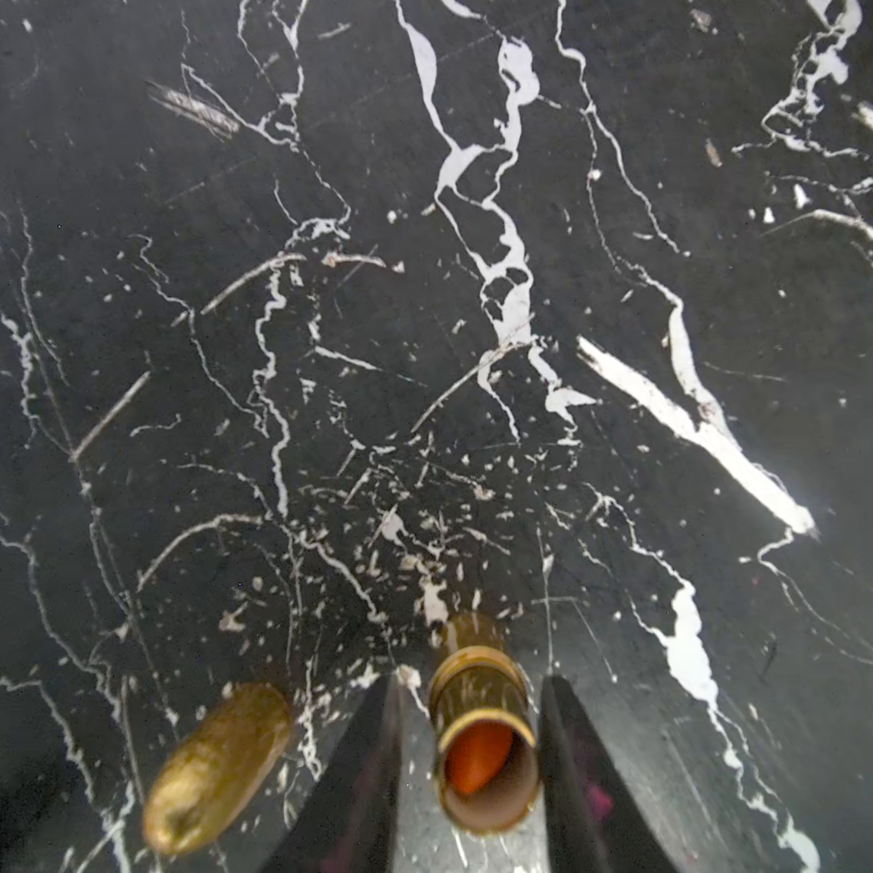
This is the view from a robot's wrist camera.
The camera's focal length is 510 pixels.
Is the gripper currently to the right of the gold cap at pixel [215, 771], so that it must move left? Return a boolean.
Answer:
True
